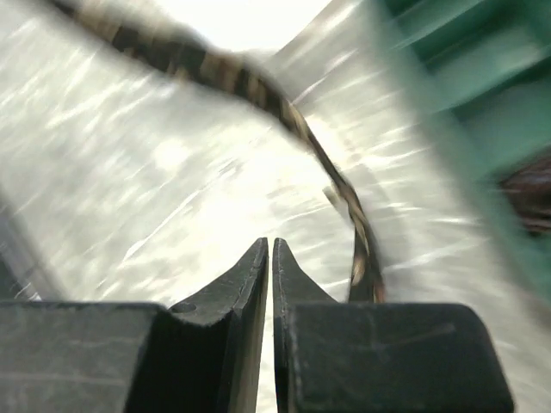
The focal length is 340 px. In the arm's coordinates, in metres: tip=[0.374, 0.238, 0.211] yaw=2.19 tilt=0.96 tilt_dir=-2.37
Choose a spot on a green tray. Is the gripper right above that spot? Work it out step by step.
Green tray: pixel (469, 60)
Going straight down, the gripper lands at: (320, 236)
Offset right in the picture ≈ 0.139 m
Offset up in the picture ≈ 0.162 m
Picture right, in the arm's axes = (cos(yaw), sin(yaw)) = (cos(2.19), sin(2.19)) = (-0.580, 0.814)
Picture up, in the arm's axes = (-sin(yaw), cos(yaw)) = (-0.814, -0.580)
Move = offset right × picture right + offset up × picture up = 0.139 × (-0.580, 0.814) + 0.162 × (-0.814, -0.580) = (-0.212, 0.019) m
Target = tip + move = (0.374, 0.238) + (-0.212, 0.019) = (0.162, 0.257) m
Length of the move = √((-0.212)² + 0.019²) = 0.213 m
Lined up (within 0.02 m)? 0.213 ≥ 0.02, so no
